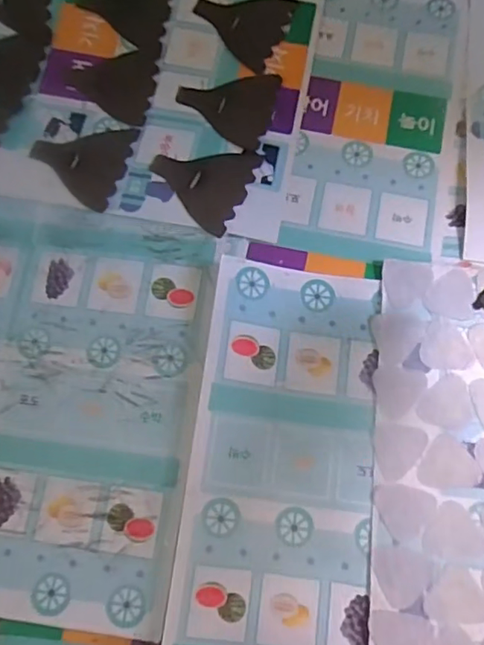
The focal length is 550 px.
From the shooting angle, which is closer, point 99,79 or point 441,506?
point 441,506

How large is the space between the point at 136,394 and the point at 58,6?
0.54 metres

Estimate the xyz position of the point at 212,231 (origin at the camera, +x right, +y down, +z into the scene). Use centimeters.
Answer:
(-3.5, -10.8, 66.0)

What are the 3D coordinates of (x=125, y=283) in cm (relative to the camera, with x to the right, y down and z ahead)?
(-13.8, -4.7, 65.6)

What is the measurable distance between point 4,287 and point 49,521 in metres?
0.28

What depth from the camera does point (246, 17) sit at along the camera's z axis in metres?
0.75

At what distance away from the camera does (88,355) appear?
0.64 meters

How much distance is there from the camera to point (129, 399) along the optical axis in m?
0.62

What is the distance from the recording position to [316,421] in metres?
0.61

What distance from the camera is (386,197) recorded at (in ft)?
2.24

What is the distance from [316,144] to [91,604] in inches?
23.33

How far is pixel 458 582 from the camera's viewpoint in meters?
0.56

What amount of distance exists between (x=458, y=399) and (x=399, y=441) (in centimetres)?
8.2

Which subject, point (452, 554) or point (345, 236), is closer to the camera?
point (452, 554)

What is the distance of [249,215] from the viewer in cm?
66.9

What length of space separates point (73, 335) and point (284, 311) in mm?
248

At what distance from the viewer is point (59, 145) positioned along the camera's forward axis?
700 millimetres

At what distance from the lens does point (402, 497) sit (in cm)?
58.6

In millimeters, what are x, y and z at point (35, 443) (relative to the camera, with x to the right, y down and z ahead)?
(-232, 135, 618)

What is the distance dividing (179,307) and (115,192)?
169 mm

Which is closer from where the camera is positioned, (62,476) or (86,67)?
(62,476)
